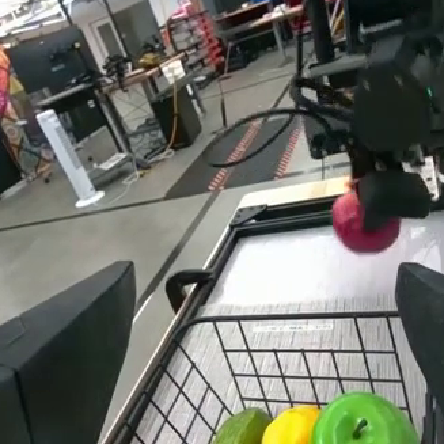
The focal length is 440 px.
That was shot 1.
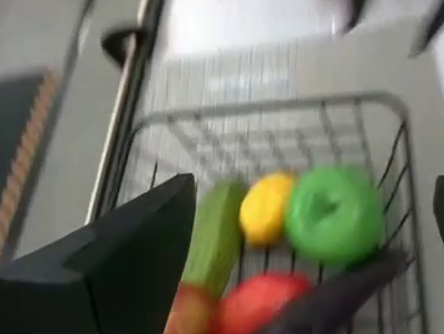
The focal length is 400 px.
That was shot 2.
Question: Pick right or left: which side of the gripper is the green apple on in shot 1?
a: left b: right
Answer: b

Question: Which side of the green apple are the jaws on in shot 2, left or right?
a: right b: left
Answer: b

